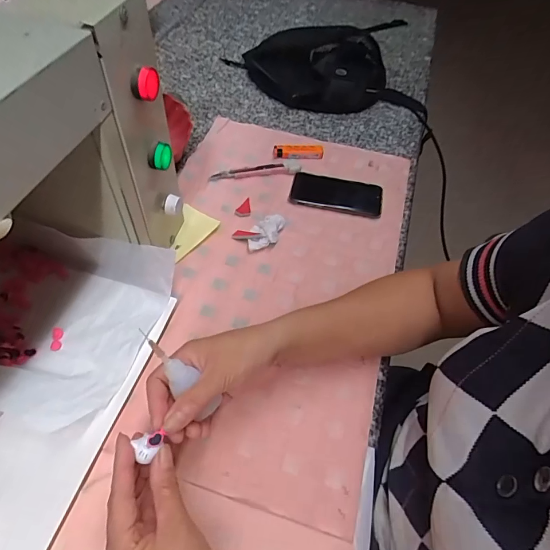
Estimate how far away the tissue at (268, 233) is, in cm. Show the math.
Edges: (247, 248), (284, 219)
Physical size across the line of sight ≈ 6.4 cm
Apparent size = √((284 - 247)² + (248 - 219)²) = 47 px
Focal length ≈ 390 px
Distance from the camera = focal length · physical size / apparent size = 390 · 6.4 / 47 = 53.1 cm
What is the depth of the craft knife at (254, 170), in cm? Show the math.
Edges: (211, 174), (301, 167)
Physical size across the line of sight ≈ 14.1 cm
Apparent size = √((301 - 211)² + (174 - 167)²) = 90 px
Distance from the camera = focal length · physical size / apparent size = 390 · 14.1 / 90 = 61.1 cm
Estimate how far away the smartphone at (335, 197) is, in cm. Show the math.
Edges: (291, 186), (381, 203)
Physical size across the line of sight ≈ 13.9 cm
Apparent size = √((381 - 291)² + (203 - 186)²) = 92 px
Distance from the camera = focal length · physical size / apparent size = 390 · 13.9 / 92 = 58.9 cm
